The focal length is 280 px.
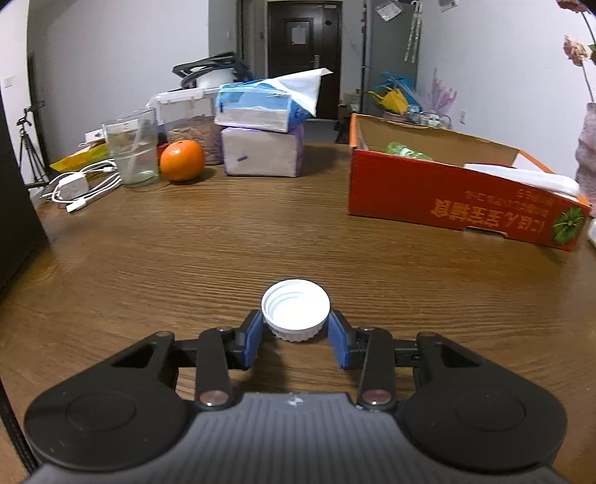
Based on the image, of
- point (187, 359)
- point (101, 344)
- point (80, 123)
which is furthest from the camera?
point (80, 123)

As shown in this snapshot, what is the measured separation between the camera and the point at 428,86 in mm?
1938

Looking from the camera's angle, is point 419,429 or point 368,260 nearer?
point 419,429

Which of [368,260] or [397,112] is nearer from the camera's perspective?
[368,260]

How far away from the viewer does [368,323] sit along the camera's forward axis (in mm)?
169

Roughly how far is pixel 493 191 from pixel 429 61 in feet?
8.07

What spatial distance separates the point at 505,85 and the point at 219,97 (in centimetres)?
140.3

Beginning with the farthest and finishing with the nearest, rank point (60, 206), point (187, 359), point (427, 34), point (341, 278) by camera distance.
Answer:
point (427, 34)
point (60, 206)
point (341, 278)
point (187, 359)

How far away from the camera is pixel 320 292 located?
6.23 inches

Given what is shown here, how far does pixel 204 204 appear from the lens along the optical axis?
0.30 m

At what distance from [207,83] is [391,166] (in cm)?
30.0

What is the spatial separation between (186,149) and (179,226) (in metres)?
0.13

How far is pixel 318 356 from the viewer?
0.492ft

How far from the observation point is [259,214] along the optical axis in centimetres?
27.9

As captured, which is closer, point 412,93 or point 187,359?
point 187,359

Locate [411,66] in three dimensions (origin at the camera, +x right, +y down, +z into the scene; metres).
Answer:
(1.146, -1.823, 2.181)

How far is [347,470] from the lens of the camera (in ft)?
0.12

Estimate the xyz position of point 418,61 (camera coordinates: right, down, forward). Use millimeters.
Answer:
(1201, -1843, 2105)

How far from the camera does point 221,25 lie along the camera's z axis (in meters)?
2.01

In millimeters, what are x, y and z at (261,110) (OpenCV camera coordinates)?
(-43, -166, 304)

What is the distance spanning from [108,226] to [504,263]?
419mm

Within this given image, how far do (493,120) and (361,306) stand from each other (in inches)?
59.16

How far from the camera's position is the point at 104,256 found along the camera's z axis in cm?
22.1
